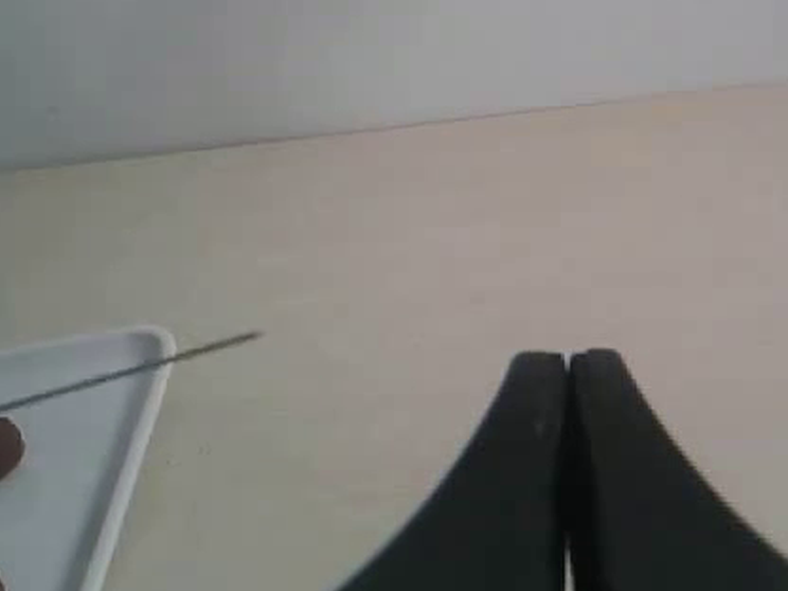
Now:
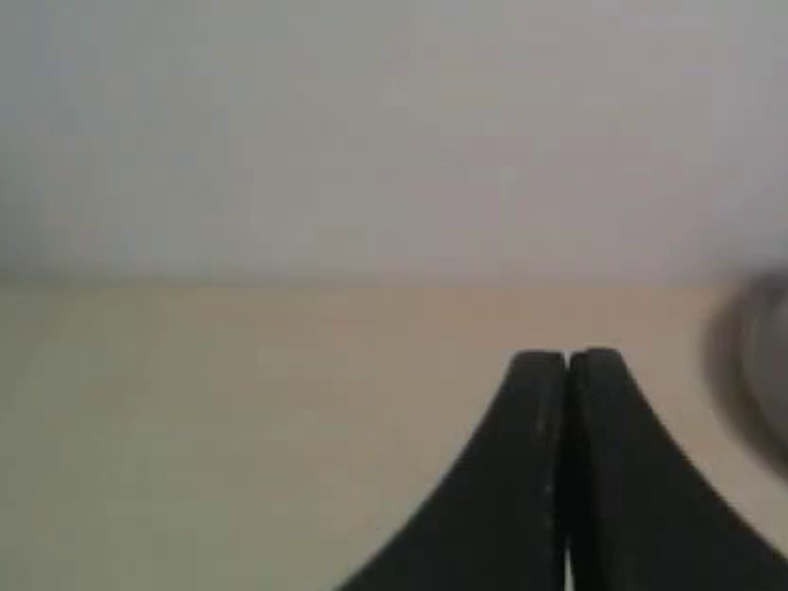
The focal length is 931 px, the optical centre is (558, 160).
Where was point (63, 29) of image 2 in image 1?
out of view
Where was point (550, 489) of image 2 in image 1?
on the gripper
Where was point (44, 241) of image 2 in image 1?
[303, 51]
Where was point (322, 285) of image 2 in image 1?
[528, 75]
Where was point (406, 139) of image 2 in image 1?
out of view
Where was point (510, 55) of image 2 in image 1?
out of view
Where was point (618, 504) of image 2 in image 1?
on the gripper
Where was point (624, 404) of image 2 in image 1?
on the gripper
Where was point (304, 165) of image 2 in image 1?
out of view
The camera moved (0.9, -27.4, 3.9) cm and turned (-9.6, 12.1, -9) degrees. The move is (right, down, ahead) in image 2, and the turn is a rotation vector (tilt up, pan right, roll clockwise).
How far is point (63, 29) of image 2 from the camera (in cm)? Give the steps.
In image 1: out of view, so can't triangulate
Estimated depth ≈ 47.6 cm
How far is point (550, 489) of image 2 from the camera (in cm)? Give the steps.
In image 1: it moves with the camera, so can't triangulate
Estimated depth ≈ 8.5 cm
